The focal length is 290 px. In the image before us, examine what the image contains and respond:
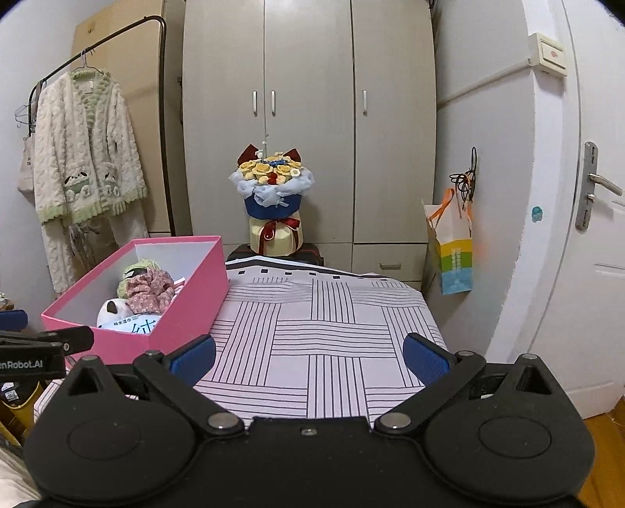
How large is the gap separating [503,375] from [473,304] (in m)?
0.865

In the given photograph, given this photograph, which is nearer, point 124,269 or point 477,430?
point 477,430

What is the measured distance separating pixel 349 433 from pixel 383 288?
0.549 metres

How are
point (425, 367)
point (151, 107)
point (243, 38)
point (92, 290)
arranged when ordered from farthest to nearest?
point (151, 107), point (243, 38), point (92, 290), point (425, 367)

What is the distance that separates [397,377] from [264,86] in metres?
1.106

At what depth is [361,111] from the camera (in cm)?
102.0

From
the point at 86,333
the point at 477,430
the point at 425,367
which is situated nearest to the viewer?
the point at 477,430

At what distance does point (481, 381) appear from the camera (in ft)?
0.243

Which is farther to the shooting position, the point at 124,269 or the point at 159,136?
the point at 159,136

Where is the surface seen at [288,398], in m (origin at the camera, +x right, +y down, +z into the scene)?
(-0.026, 0.156, 0.327)

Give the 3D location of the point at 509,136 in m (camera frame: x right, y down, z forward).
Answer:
(0.513, -0.341, 0.553)

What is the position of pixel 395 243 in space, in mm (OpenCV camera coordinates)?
(382, -118, 1256)

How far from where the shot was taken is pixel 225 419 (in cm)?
5.6

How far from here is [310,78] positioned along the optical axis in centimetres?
96.3

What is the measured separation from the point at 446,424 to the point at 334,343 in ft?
1.252

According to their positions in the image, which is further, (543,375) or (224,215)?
(224,215)

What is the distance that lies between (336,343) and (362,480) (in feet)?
1.280

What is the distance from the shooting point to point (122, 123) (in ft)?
3.205

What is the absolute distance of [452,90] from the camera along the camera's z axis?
0.887 meters

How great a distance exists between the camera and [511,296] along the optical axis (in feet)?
1.984

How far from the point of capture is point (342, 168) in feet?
3.671

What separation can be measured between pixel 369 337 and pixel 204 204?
0.993m

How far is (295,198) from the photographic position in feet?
3.136
